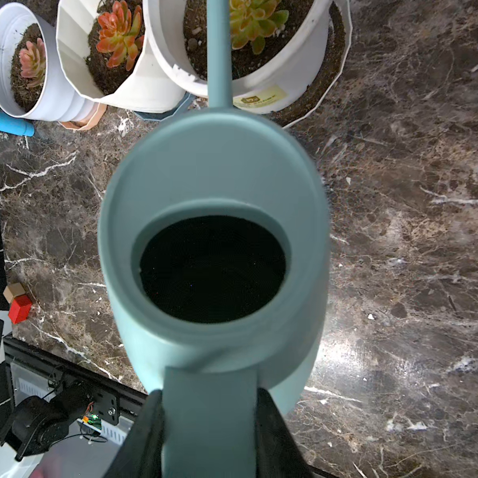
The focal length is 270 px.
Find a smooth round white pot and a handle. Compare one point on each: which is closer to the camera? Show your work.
Smooth round white pot: at (61, 105), depth ≈ 38.7 cm
Handle: at (210, 402), depth ≈ 7.3 cm
Compare the depths: 7.3 < 38.7
Closer: handle
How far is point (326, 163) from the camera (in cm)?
32.6
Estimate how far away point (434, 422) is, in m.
0.32
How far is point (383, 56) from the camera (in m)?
0.29
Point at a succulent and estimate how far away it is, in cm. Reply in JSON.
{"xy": [255, 18], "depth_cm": 23.3}
